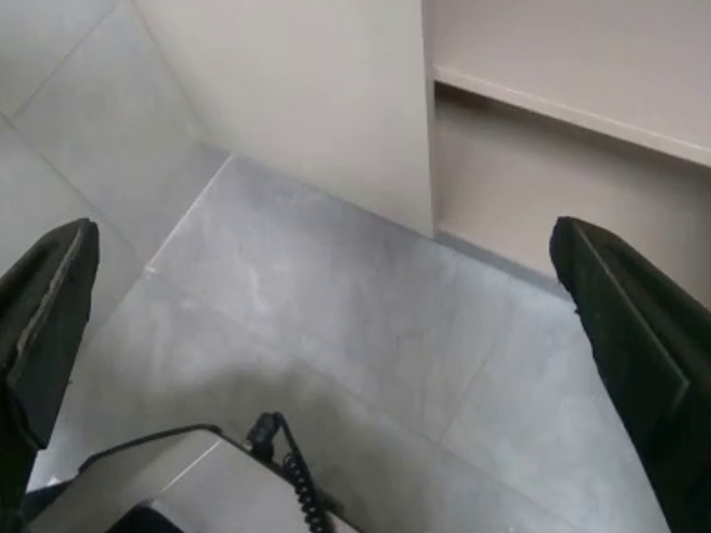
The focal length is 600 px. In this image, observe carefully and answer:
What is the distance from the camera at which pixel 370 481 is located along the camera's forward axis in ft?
2.709

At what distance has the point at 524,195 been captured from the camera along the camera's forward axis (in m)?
0.807

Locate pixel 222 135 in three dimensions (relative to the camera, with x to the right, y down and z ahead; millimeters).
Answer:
(-206, -202, 895)

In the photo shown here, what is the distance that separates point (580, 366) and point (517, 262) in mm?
193

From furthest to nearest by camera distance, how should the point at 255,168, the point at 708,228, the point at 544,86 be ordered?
the point at 255,168 → the point at 708,228 → the point at 544,86

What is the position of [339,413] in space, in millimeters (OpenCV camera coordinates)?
(-27, 212, 868)

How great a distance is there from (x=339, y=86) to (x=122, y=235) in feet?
1.579

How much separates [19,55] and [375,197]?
46.5 centimetres

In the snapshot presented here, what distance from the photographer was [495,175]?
824 mm

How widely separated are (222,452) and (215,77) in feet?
1.510

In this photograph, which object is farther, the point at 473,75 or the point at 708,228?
the point at 708,228

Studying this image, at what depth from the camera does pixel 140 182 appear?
2.950 ft

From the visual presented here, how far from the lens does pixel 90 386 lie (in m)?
0.929

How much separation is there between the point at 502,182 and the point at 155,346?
0.589m

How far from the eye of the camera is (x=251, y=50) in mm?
648

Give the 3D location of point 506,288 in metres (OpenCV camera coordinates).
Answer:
(0.220, 0.031, 0.917)

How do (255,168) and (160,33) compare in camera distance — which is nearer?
(160,33)

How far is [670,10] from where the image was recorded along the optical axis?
1.864ft

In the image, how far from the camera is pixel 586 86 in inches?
21.30

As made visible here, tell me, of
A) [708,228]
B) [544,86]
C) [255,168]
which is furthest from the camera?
[255,168]

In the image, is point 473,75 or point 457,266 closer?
point 473,75

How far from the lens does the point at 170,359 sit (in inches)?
36.72

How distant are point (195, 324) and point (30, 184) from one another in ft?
1.134
